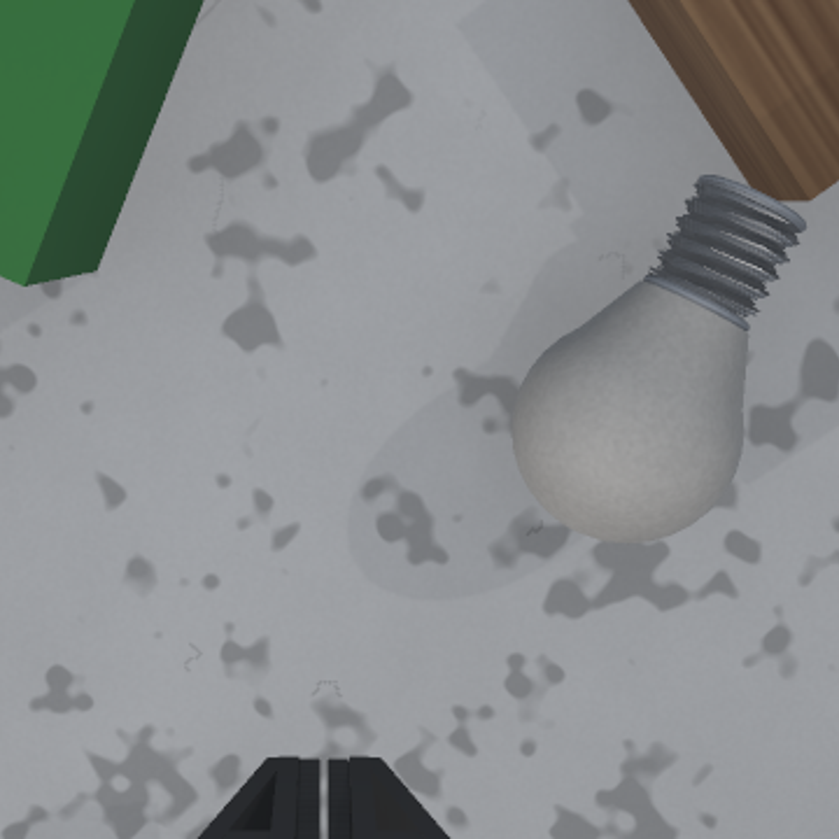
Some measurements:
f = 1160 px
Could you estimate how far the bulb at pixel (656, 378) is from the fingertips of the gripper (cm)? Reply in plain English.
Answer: Right now, the bulb at pixel (656, 378) is 6.1 centimeters from the gripper tips.
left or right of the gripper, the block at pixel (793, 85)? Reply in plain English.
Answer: With respect to the fingers, the block at pixel (793, 85) is located on the right.
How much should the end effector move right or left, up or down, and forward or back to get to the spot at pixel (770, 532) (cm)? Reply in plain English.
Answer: The gripper-frame move from the fingertips to the spot at pixel (770, 532) is 6.0 centimeters right, 2.5 centimeters up and 2.7 centimeters forward.
